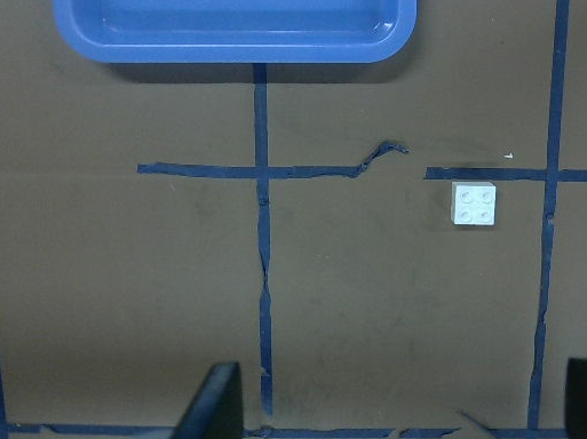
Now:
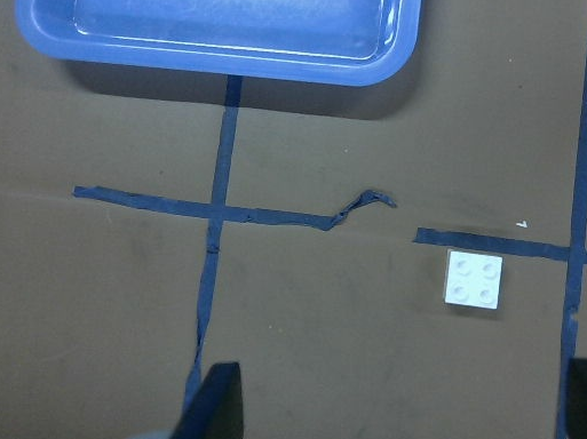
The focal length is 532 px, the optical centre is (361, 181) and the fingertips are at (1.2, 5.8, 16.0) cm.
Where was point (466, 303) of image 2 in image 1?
[470, 223]
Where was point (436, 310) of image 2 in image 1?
[446, 228]
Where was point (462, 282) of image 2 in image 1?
[467, 208]
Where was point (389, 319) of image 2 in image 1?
[411, 239]
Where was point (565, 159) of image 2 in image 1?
[541, 100]
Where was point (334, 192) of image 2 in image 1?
[357, 146]
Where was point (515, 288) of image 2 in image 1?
[506, 205]
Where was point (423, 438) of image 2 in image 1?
[444, 319]
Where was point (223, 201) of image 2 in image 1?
[266, 163]
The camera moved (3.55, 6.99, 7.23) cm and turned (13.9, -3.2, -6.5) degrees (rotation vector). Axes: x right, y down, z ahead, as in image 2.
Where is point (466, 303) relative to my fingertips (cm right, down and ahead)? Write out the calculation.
Same point in image 1: (470, 223)
Lens distortion: small
Corrected for the turn = (470, 223) rotated by (-13.9, 3.2, 6.5) degrees = (495, 374)
Disparity in y = 374 - 303 = 71 px
Pixels from centre = 374 - 181 = 193 px
Depth = (focal length * move down - pixels from centre * move ahead) / disparity = (532 * 6.99 - 193 * 7.23) / 71 = (3718.68 - 1395.39) / 71 = 2323.29 / 71 = 32.7 cm
Right of the camera = (x - centre x) * depth / focal length = (466 - 361) * 32.7 / 532 = 6.5 cm
Down from the camera = (y - centre y) * depth / focal length = (303 - 181) * 32.7 / 532 = 7.5 cm
Offset = (right, down, depth) - fingertips = (6.5, 7.5, 32.7) - (1.2, 5.8, 16.0) = (5.3, 1.7, 16.7) cm
Between the fingers? no
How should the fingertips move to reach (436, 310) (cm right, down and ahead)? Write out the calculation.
Same point in image 1: (446, 228)
Lens distortion: small
Corrected for the turn = (446, 228) rotated by (-13.9, 3.2, 6.5) degrees = (469, 377)
Disparity in y = 377 - 310 = 67 px
Pixels from centre = 377 - 181 = 196 px
Depth = (focal length * move down - pixels from centre * move ahead) / disparity = (532 * 6.99 - 196 * 7.23) / 67 = (3718.68 - 1417.08) / 67 = 2301.6 / 67 = 34.4 cm
Right of the camera = (x - centre x) * depth / focal length = (436 - 361) * 34.4 / 532 = 4.8 cm
Down from the camera = (y - centre y) * depth / focal length = (310 - 181) * 34.4 / 532 = 8.3 cm
Offset = (right, down, depth) - fingertips = (4.8, 8.3, 34.4) - (1.2, 5.8, 16.0) = (3.6, 2.5, 18.4) cm
Between the fingers? no
